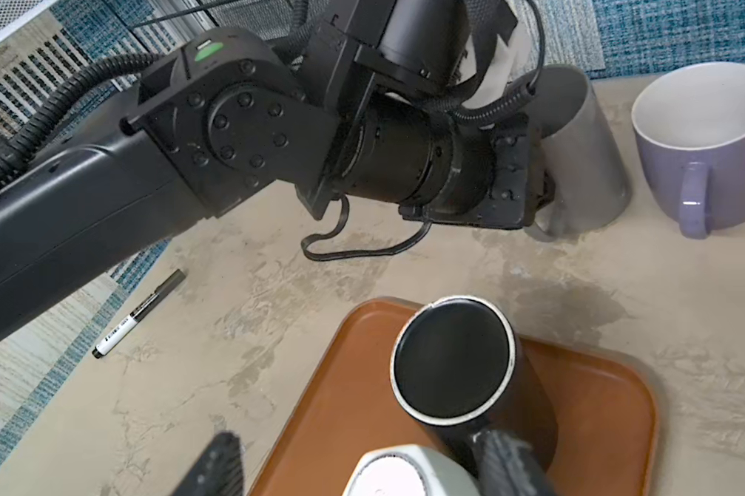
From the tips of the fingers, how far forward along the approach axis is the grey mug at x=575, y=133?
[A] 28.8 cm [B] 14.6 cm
A
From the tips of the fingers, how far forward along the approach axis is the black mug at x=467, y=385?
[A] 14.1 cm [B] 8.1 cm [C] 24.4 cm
A
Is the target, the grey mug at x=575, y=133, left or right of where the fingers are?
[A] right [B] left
A
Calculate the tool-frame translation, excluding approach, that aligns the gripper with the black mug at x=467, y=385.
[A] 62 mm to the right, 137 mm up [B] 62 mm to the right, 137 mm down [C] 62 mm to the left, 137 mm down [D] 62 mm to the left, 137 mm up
B
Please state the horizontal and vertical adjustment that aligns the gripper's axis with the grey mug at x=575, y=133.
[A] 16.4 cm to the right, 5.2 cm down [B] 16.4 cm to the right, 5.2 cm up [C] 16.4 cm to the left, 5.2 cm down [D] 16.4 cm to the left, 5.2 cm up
A
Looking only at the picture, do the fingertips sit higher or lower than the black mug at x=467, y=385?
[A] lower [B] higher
A
